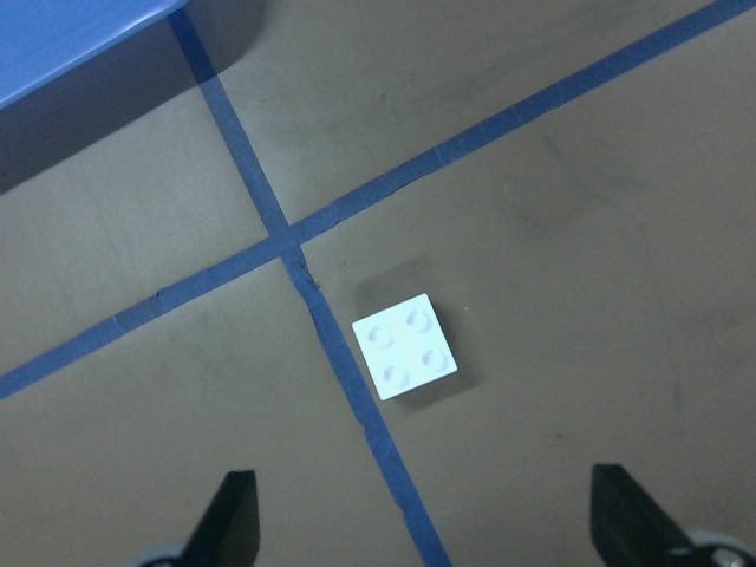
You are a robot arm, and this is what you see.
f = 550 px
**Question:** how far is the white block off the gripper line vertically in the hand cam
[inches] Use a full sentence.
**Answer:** In the gripper's frame, the white block sits relative to its pointing line, up or down, at 1.1 in up.

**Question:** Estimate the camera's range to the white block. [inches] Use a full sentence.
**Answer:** Seen from the camera, the white block lies at a depth of 8.3 in.

